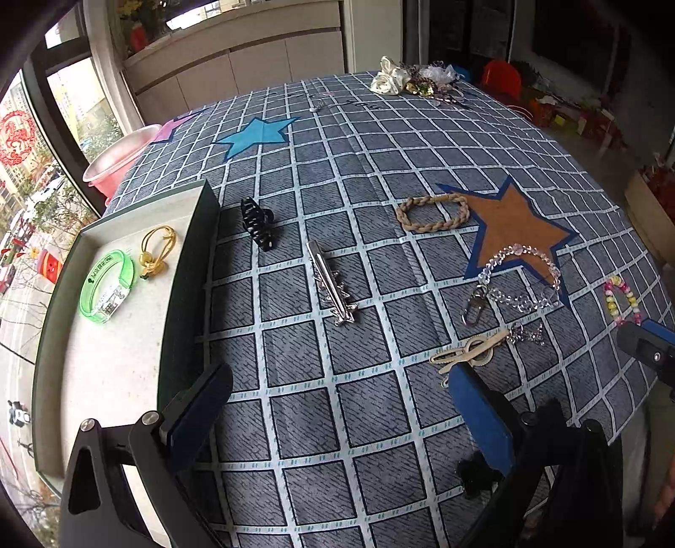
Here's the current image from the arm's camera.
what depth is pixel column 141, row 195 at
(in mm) 266 millimetres.
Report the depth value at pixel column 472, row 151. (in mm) Close to 256 millimetres.
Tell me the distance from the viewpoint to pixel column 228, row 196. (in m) Depth: 0.233 metres.
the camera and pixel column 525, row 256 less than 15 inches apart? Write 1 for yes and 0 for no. 1
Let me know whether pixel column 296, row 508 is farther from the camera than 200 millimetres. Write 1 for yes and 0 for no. 0
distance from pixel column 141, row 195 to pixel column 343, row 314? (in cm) It's about 33.2 centimetres.
